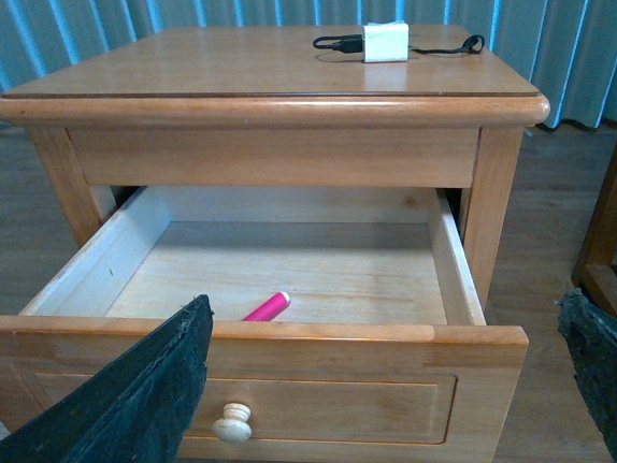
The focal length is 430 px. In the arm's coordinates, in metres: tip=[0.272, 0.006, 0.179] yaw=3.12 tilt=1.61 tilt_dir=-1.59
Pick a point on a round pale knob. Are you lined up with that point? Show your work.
Round pale knob: at (233, 422)
Where the gripper would land if it went straight down: below the image
Error right in the image ≈ -0.086 m
Error up in the image ≈ 0.102 m
Image right, in the arm's axes = (cos(yaw), sin(yaw)) = (cos(3.12), sin(3.12)) = (-1.000, 0.022)
Image up, in the arm's axes = (-sin(yaw), cos(yaw)) = (-0.022, -1.000)
Move = error right · image right + error up · image up = -0.086 · (-1.000, 0.022) + 0.102 · (-0.022, -1.000) = (0.084, -0.104) m
Goal = tip + move = (0.272, 0.006) + (0.084, -0.104) = (0.356, -0.098) m
Length of the move = √(0.084² + (-0.104)²) = 0.134 m
Lined up (within 0.02 m)? 0.134 ≥ 0.02, so no
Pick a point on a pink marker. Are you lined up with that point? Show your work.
Pink marker: at (267, 307)
Where the gripper would land if it went straight down: below the image
Error right in the image ≈ -0.088 m
Error up in the image ≈ 0.238 m
Image right, in the arm's axes = (cos(yaw), sin(yaw)) = (cos(3.12), sin(3.12)) = (-1.000, 0.022)
Image up, in the arm's axes = (-sin(yaw), cos(yaw)) = (-0.022, -1.000)
Move = error right · image right + error up · image up = -0.088 · (-1.000, 0.022) + 0.238 · (-0.022, -1.000) = (0.083, -0.240) m
Goal = tip + move = (0.272, 0.006) + (0.083, -0.240) = (0.355, -0.234) m
Length of the move = √(0.083² + (-0.240)²) = 0.254 m
Lined up (within 0.02 m)? 0.254 ≥ 0.02, so no
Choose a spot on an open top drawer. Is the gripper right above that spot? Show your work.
Open top drawer: at (462, 271)
Where the gripper would land if it went straight down: below the image
Error right in the image ≈ 0.085 m
Error up in the image ≈ 0.215 m
Image right, in the arm's axes = (cos(yaw), sin(yaw)) = (cos(3.12), sin(3.12)) = (-1.000, 0.022)
Image up, in the arm's axes = (-sin(yaw), cos(yaw)) = (-0.022, -1.000)
Move = error right · image right + error up · image up = 0.085 · (-1.000, 0.022) + 0.215 · (-0.022, -1.000) = (-0.090, -0.213) m
Goal = tip + move = (0.272, 0.006) + (-0.090, -0.213) = (0.182, -0.207) m
Length of the move = √((-0.090)² + (-0.213)²) = 0.231 m
Lined up (within 0.02 m)? 0.231 ≥ 0.02, so no
